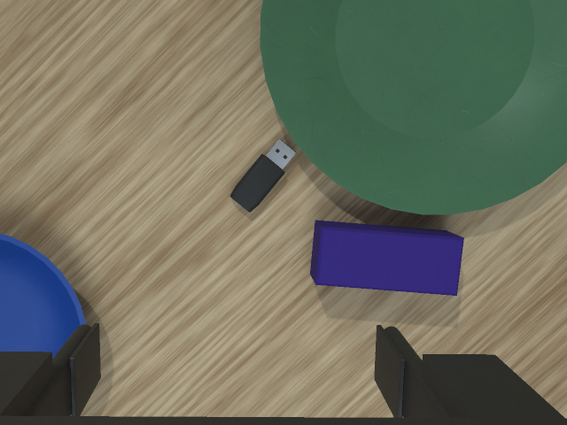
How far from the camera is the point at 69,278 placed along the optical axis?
31.8 centimetres

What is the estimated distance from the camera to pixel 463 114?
31.9 cm

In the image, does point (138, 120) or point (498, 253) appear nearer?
point (138, 120)

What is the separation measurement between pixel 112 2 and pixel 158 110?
0.200 ft

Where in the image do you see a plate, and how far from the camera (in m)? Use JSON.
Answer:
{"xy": [440, 92], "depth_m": 0.317}

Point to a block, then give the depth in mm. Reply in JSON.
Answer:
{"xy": [386, 258], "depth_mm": 300}

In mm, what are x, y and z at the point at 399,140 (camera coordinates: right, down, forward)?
(62, -39, 317)

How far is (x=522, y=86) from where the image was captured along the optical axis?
12.57 inches

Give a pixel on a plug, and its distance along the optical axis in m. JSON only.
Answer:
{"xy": [262, 176], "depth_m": 0.312}

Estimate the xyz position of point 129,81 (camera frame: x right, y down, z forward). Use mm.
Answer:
(-83, -71, 309)

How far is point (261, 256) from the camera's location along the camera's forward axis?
1.065 feet

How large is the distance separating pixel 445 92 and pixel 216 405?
21.6 centimetres

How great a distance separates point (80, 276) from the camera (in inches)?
12.55

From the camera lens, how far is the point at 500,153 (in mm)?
316

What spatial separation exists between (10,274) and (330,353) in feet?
0.605

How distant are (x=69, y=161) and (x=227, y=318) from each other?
0.123 m

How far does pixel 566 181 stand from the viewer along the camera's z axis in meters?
0.331

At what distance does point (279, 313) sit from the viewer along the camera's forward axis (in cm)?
32.9

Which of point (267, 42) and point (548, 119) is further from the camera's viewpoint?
point (548, 119)
